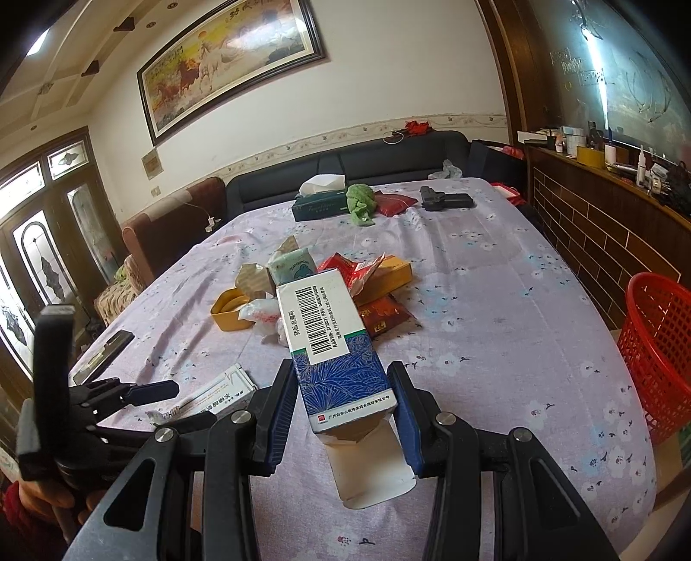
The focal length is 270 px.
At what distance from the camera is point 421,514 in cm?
12.2

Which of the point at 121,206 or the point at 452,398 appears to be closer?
the point at 452,398

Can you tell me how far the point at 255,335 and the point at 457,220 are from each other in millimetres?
414

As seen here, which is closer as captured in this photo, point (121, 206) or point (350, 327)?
point (350, 327)

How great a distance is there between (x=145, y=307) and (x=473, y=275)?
25.19 inches

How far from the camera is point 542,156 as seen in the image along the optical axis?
75.9 centimetres

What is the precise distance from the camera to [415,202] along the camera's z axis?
0.56 metres

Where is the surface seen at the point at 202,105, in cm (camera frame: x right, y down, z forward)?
(-119.1, -166.1, 159.3)

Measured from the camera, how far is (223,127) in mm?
1729

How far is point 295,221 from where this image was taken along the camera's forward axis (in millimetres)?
647

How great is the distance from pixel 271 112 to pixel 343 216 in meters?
1.66

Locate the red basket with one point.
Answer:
[656,345]

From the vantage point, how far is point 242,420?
0.224 feet

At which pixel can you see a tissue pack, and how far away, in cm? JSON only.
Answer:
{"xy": [293, 269], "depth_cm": 31.3}

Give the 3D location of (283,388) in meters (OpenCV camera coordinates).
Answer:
(-0.021, 0.033, 0.091)

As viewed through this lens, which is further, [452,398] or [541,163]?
[541,163]

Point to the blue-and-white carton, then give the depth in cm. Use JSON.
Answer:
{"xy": [332, 340], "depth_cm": 10.4}

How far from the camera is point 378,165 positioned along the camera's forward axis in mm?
1475

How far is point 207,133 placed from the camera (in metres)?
1.77

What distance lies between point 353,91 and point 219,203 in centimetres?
136.1
